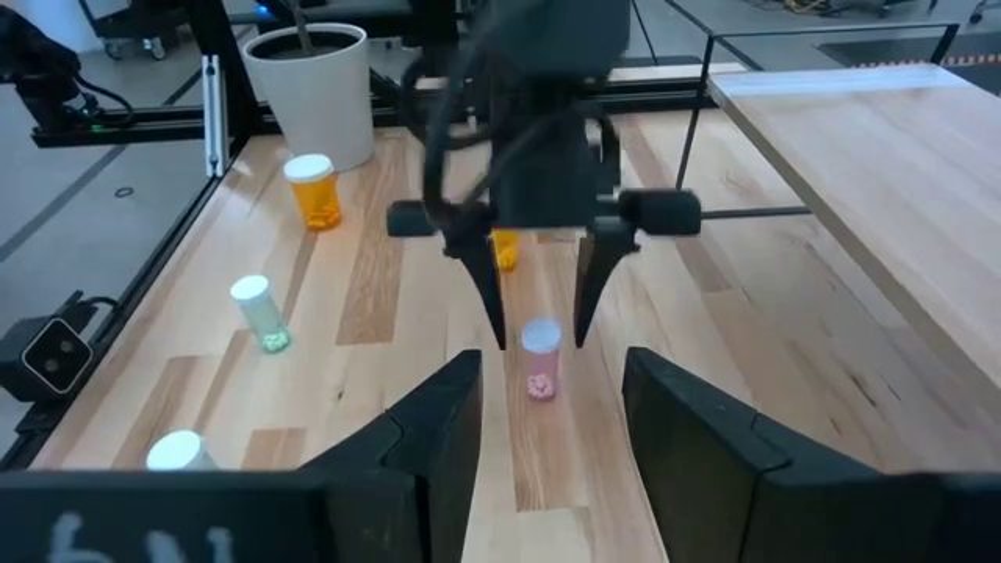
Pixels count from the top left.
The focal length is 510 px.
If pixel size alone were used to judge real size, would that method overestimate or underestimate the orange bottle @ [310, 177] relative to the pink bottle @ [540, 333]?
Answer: underestimate
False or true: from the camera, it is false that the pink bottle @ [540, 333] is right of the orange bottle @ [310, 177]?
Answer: false
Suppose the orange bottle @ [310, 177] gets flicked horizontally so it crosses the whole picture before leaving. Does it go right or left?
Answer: right
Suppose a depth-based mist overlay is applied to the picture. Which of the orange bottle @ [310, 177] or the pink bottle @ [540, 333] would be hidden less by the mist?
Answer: the pink bottle
